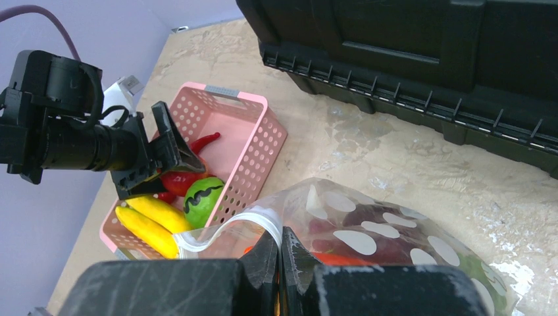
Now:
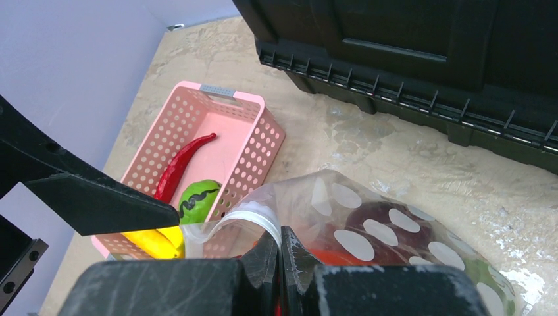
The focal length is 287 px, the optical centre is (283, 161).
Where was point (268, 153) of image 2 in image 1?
[271, 152]
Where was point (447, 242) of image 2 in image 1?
[441, 238]
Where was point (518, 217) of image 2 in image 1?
[509, 212]
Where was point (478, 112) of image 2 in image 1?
[469, 111]
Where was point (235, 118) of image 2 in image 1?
[238, 117]
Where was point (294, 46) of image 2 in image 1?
[296, 48]
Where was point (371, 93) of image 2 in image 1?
[369, 93]
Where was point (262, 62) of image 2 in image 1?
[265, 63]
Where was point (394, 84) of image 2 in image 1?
[391, 85]
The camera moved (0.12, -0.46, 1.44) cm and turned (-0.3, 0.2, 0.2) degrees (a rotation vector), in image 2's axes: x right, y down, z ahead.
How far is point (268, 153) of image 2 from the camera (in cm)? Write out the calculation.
Match in image 1: (271, 152)
Lens distortion: small
Without the rotation = (271, 152) rotated by (0.3, -0.2, -0.2) degrees = (270, 151)
Shift in x = 270 − 268 = 2 px, too small to triangulate
Depth ≈ 41.5 cm
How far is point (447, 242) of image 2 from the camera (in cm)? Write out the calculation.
Match in image 1: (441, 238)
Lens distortion: small
Without the rotation = (441, 238) rotated by (0.3, -0.2, -0.2) degrees = (440, 236)
Shift in x = 440 − 447 = -7 px, too small to triangulate
Depth ≈ 27.1 cm
